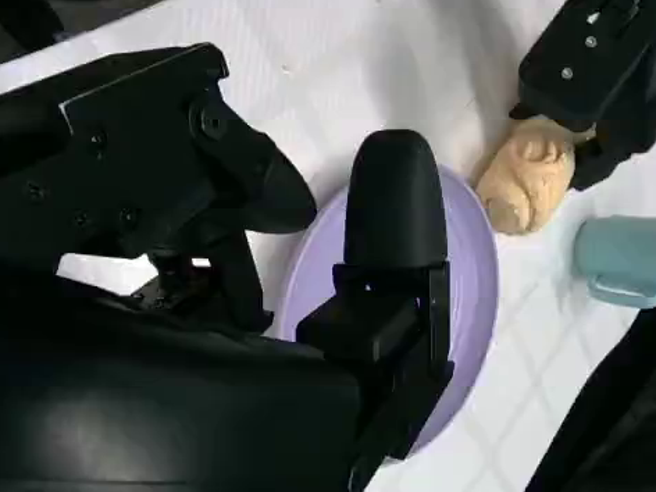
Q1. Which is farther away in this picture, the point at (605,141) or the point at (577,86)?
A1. Out of the point at (605,141) and the point at (577,86), the one further from the camera is the point at (605,141).

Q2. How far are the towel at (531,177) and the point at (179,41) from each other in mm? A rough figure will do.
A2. From the towel at (531,177) to the point at (179,41) it is 237 millimeters.

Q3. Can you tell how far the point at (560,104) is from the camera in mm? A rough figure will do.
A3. From the lens, the point at (560,104) is about 277 millimeters away.

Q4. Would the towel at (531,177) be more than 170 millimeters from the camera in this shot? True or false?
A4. true

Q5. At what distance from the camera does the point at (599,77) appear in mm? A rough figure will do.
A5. The point at (599,77) is at a depth of 274 millimeters.

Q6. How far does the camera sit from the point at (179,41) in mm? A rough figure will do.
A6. The estimated depth of the point at (179,41) from the camera is 266 millimeters.

